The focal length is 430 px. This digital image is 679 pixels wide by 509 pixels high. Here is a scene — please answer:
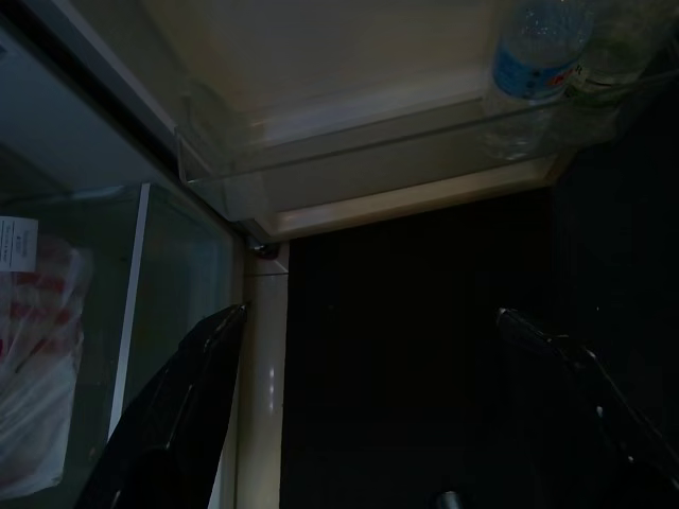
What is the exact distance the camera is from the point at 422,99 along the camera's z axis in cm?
43.3

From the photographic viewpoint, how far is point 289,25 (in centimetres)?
37.4

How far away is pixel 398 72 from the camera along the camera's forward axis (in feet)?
1.397

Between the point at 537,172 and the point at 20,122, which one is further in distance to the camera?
the point at 537,172

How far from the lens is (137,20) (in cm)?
34.4

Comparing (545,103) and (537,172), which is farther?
(537,172)

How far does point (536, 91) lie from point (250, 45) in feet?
0.813

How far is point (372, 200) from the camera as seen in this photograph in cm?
68.7

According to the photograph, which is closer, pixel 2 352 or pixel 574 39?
pixel 574 39

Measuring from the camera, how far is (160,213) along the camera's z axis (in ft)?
1.784

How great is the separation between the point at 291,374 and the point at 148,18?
51.2 cm

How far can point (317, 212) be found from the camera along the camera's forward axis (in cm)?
69.0

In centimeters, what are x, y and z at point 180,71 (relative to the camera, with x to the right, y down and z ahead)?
(-15.2, -17.0, 40.3)

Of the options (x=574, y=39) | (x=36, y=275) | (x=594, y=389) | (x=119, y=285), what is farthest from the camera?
(x=119, y=285)

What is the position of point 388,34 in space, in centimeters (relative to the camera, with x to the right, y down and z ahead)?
(4.1, -19.8, 38.8)

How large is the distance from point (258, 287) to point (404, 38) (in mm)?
470

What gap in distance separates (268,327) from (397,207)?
285 mm

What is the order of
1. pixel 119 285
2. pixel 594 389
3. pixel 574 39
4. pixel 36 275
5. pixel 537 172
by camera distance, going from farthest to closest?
pixel 537 172, pixel 119 285, pixel 36 275, pixel 574 39, pixel 594 389

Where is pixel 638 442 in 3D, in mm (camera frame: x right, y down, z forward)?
(45, 29, 65)

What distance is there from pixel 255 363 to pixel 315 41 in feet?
1.612

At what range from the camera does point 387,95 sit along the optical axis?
1.438 feet

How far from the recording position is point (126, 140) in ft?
1.434

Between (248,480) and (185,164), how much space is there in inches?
19.06
